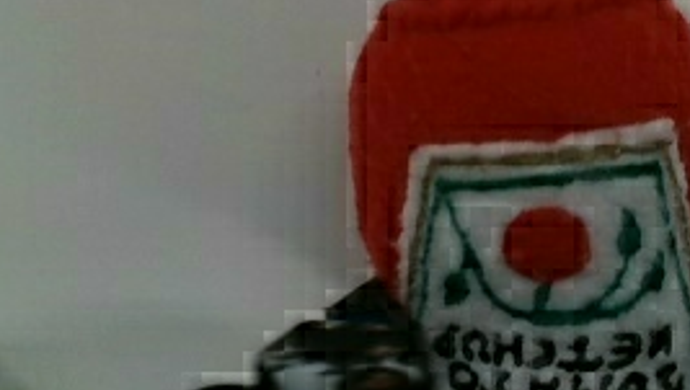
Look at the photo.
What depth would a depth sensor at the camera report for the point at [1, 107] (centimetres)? approx. 16.5 cm
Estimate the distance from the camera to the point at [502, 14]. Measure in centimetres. approx. 13.9 cm
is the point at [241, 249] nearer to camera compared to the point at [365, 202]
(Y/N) N
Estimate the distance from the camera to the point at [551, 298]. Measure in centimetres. approx. 13.7 cm
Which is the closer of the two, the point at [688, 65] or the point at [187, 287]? the point at [688, 65]
